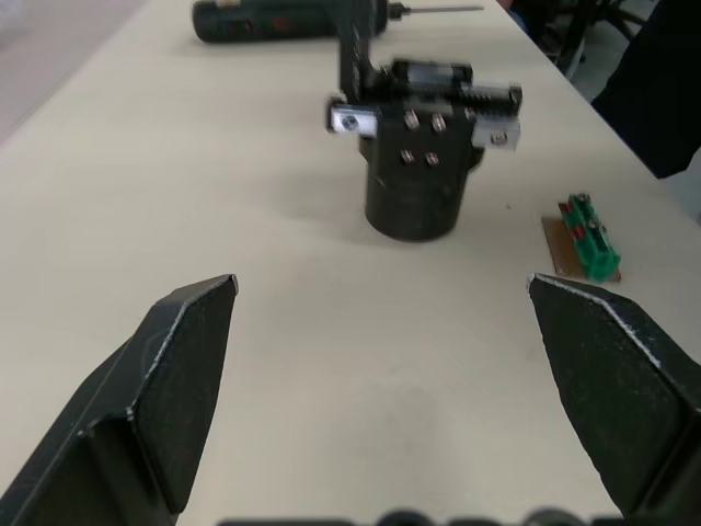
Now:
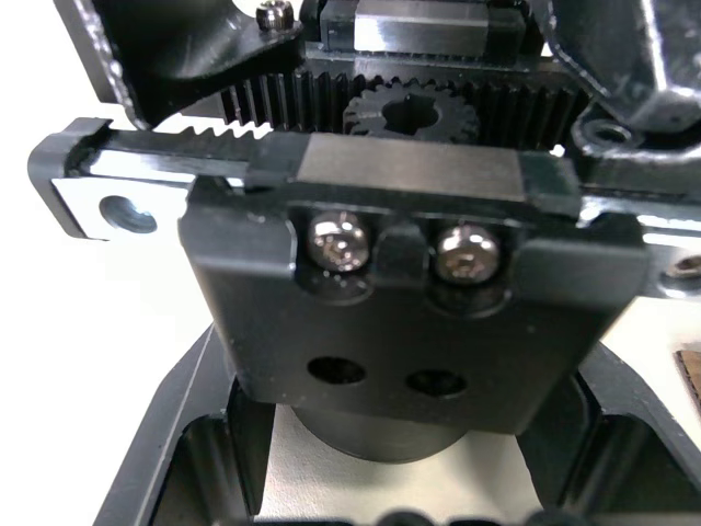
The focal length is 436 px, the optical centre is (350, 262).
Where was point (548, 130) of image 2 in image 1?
[473, 103]
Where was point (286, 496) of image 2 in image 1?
[372, 251]
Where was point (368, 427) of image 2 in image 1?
[409, 210]
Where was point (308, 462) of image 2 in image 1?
[380, 242]
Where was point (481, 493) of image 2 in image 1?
[452, 252]
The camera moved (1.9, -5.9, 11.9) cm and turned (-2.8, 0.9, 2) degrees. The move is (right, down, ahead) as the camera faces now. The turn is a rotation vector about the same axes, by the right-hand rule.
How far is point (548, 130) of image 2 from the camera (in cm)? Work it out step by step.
Match in image 1: (473, 103)
Lens distortion: small
Without the rotation = (473, 103) rotated by (2.8, -0.9, -2) degrees = (462, 75)
Parallax in x = 462 - 548 = -86 px
Pixels from centre = 462 - 350 = 112 px
Depth = (focal length * move right - pixels from centre * move ahead) / parallax = (436 * 1.9 - 112 * 11.9) / (-86) = (828.4 - 1332.8) / (-86) = -504.4 / (-86) = 5.9 cm
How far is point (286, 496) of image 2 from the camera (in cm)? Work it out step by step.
Match in image 1: (372, 251)
Lens distortion: small
Without the rotation = (372, 251) rotated by (2.8, -0.9, -2) degrees = (364, 229)
Parallax in y = 229 - 496 = -267 px
Pixels from centre = 229 - 262 = -33 px
Depth = (focal length * move down - pixels from centre * move ahead) / parallax = (436 * (-5.9) - (-33) * 11.9) / (-267) = (-2572.4 - (-392.7)) / (-267) = -2179.7 / (-267) = 8.2 cm
